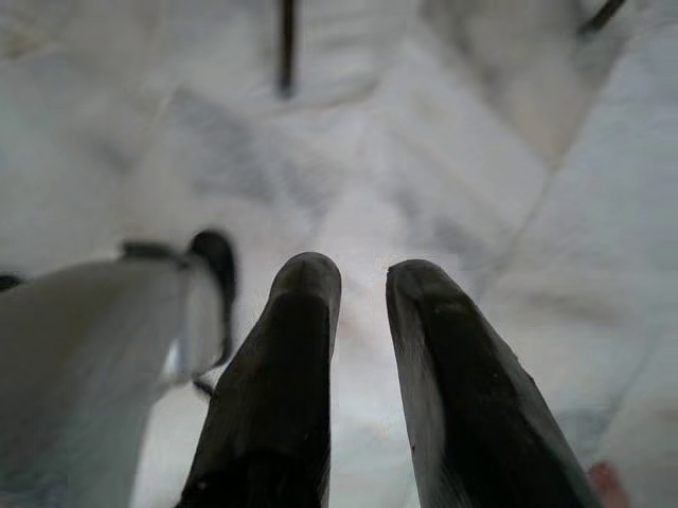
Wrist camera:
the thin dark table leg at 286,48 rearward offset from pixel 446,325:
449 mm
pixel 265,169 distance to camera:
565 mm
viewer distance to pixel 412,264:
95 mm
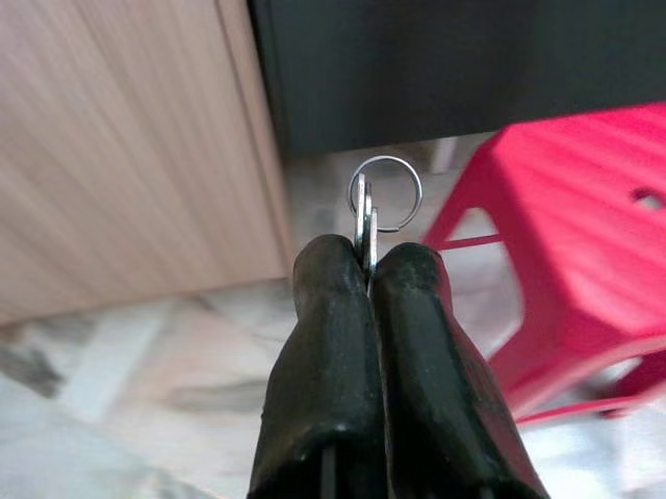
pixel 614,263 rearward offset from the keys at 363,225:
271 mm
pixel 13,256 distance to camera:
566 mm
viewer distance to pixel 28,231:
527 mm
